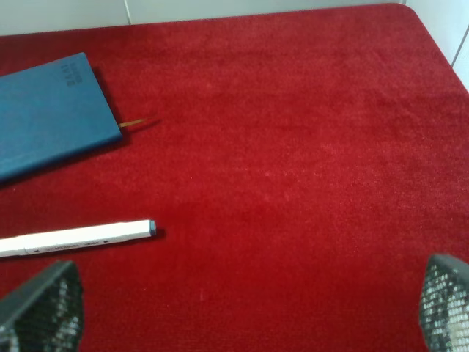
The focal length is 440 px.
Prompt: Does the notebook seen at (56, 115) lie left or right of the jaws?
Response: left

Prompt: From fingertips to the pen seen at (45, 242), what's the distance? Measure in centimeters.
Response: 33.2 cm

Prompt: Along the approach direction, how far is the notebook seen at (56, 115) past the fingertips? Measure in centimeters.
Response: 39.6 cm

